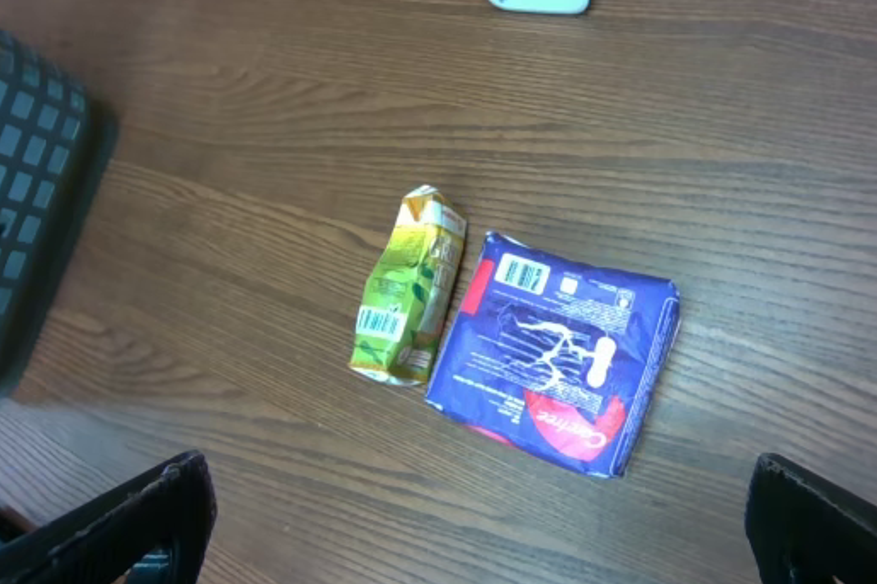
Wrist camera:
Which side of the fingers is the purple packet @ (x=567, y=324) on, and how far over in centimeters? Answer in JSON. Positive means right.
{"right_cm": 5.3}
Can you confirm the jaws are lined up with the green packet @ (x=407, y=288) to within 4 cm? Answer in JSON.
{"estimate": false}
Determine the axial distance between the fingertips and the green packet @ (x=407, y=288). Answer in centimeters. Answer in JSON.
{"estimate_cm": 27.0}
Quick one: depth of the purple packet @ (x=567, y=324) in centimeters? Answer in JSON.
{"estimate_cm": 32.9}
